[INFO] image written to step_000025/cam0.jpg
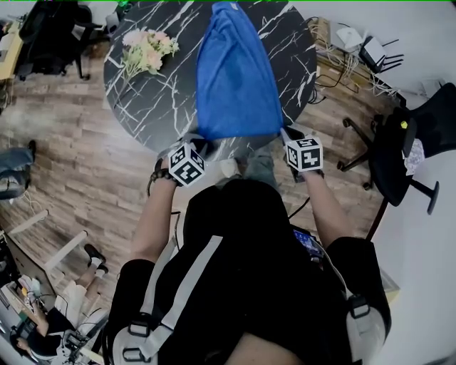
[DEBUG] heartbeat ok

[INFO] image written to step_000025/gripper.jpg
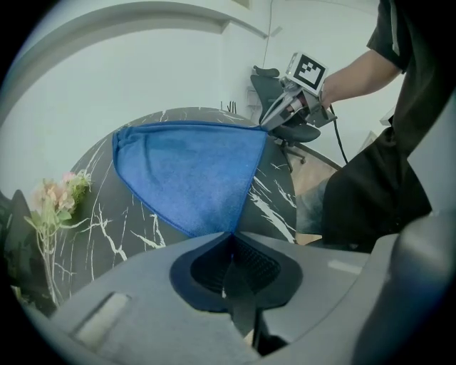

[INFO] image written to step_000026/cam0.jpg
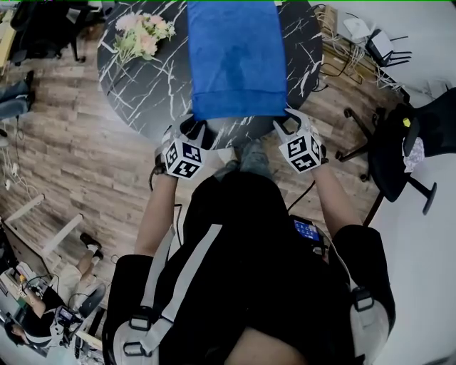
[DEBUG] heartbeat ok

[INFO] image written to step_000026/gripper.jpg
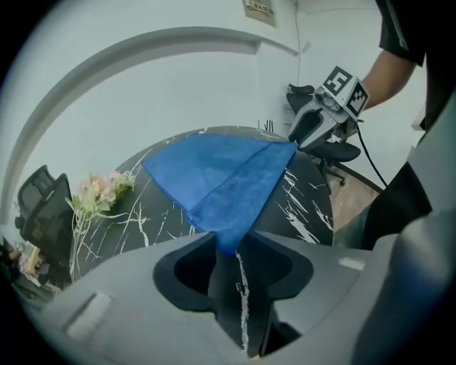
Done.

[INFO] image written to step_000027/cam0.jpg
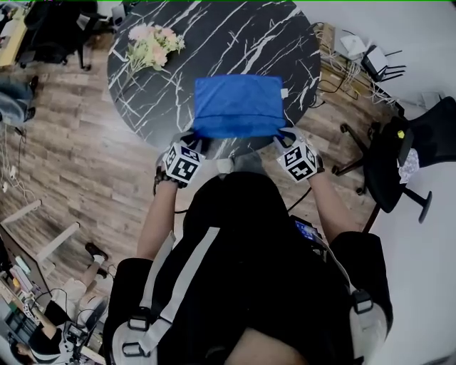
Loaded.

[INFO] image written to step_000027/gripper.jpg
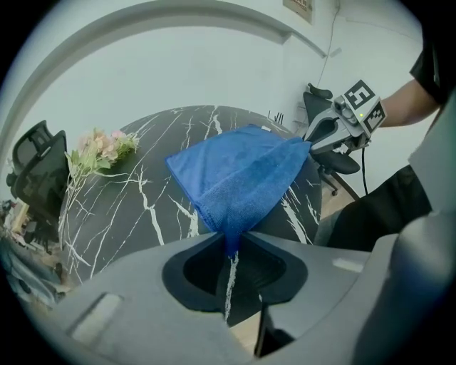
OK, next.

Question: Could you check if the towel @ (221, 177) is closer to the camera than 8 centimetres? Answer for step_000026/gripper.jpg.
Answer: no

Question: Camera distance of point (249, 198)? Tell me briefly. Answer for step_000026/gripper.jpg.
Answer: The camera's distance to point (249, 198) comes out to 14.6 centimetres.

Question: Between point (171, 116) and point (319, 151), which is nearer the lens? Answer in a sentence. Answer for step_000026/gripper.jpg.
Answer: Of point (319, 151) and point (171, 116), the camera is closer to point (171, 116).

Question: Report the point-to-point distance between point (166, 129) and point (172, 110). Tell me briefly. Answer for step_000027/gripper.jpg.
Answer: As the crow flies, point (166, 129) to point (172, 110) is 28.2 centimetres.

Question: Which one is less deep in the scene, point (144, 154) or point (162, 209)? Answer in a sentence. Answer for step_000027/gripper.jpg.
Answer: In the comparison between point (144, 154) and point (162, 209), the closer to the camera is point (162, 209).

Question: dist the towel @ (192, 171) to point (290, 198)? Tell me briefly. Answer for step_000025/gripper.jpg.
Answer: Going straight from the towel @ (192, 171) to point (290, 198) covers 15.9 centimetres.

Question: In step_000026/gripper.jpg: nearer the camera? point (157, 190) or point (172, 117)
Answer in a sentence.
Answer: Of point (157, 190) and point (172, 117), the lower depth value goes to point (157, 190).

